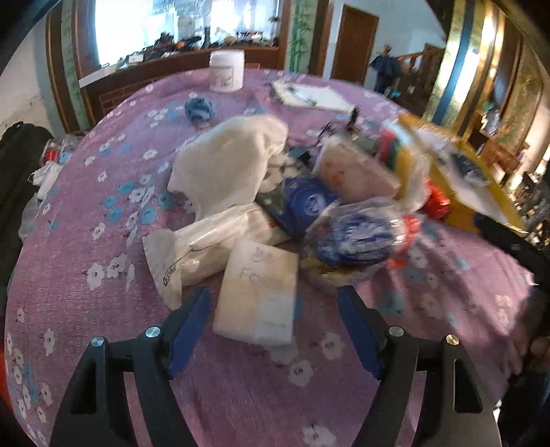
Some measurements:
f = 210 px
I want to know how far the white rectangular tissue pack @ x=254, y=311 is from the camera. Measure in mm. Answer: 121
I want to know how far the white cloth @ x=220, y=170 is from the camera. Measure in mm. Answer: 164
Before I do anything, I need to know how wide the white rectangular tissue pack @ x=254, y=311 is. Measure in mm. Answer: 48
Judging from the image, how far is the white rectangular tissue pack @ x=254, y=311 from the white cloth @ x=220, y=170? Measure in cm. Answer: 11.2
